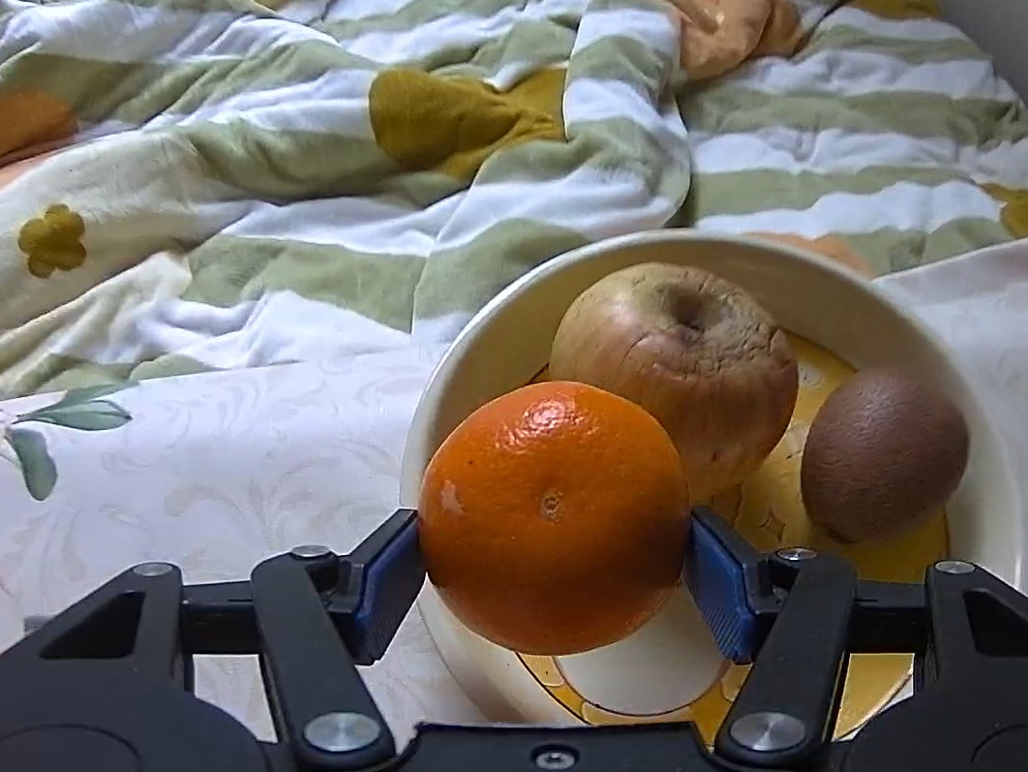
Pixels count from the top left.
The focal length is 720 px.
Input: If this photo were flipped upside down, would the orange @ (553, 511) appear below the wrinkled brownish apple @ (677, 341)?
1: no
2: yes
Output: 1
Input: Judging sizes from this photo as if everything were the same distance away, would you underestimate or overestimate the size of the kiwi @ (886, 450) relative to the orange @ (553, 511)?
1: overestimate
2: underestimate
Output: 2
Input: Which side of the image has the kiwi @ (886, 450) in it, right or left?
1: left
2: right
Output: 2
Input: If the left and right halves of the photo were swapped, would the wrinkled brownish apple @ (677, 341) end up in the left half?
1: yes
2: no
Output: 1
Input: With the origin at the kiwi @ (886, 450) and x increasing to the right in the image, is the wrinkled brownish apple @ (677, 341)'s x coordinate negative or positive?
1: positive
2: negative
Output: 2
